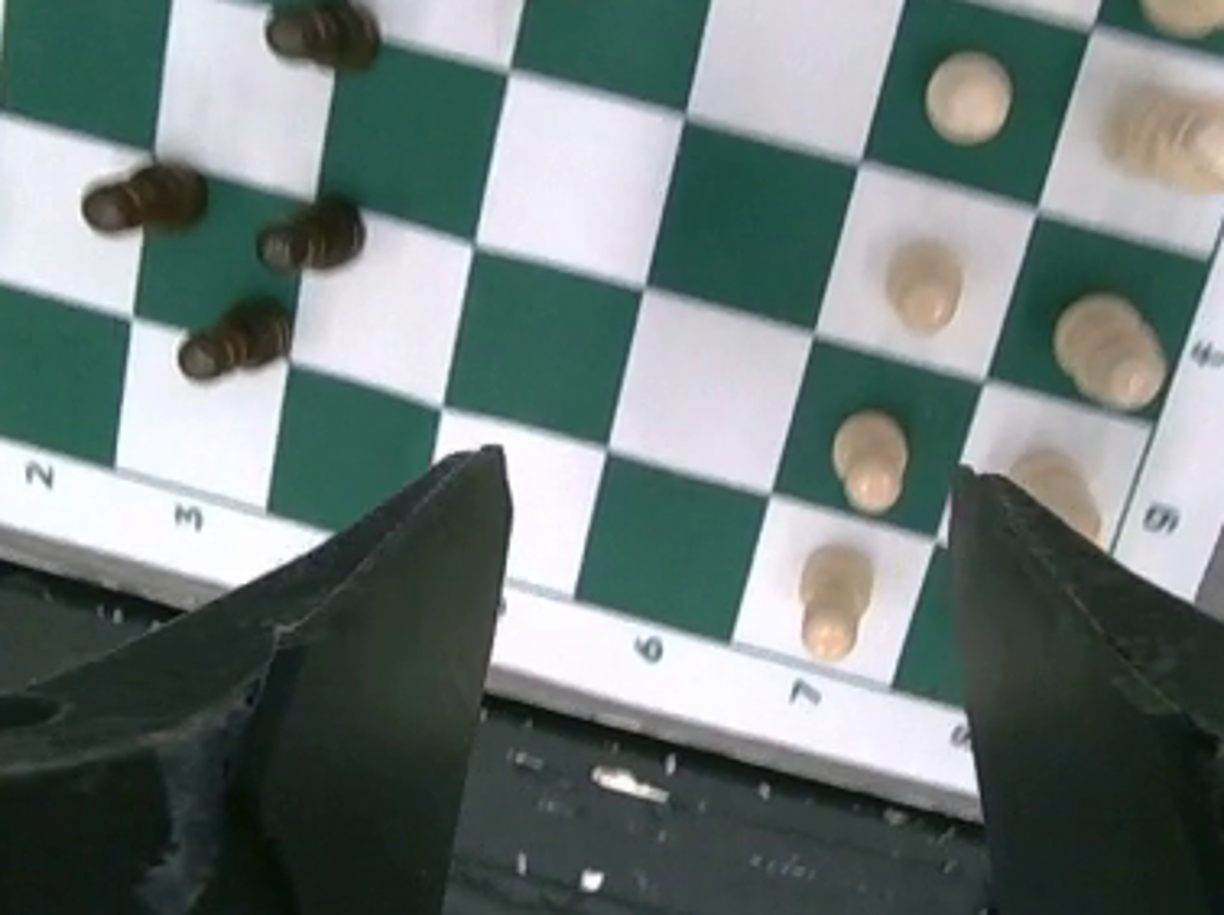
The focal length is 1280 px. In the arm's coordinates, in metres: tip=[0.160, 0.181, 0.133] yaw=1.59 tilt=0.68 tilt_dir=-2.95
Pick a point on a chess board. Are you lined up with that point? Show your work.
Chess board: pixel (644, 173)
Where the gripper would land if lowered straight down: (810, 318)
Error right in the image ≈ -0.034 m
Error up in the image ≈ 0.030 m
Image right, in the arm's axes = (cos(yaw), sin(yaw)) = (cos(1.59), sin(1.59)) = (-0.019, 1.000)
Image up, in the arm's axes = (-sin(yaw), cos(yaw)) = (-1.000, -0.019)
Move = error right · image right + error up · image up = -0.034 · (-0.019, 1.000) + 0.030 · (-1.000, -0.019) = (-0.029, -0.035) m
Goal = tip + move = (0.160, 0.181) + (-0.029, -0.035) = (0.131, 0.146) m
Distance to move = √((-0.029)² + (-0.035)²) = 0.045 m
Lined up (within 0.02 m)? 0.045 ≥ 0.02, so no
